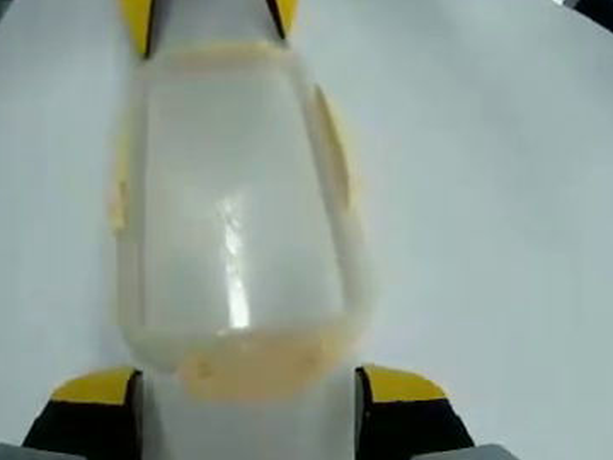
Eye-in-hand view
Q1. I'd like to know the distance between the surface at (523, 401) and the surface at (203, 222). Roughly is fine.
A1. 20 centimetres.

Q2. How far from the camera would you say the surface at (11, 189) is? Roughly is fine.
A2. 15 centimetres.

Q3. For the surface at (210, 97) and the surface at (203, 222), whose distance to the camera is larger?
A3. The surface at (210, 97).

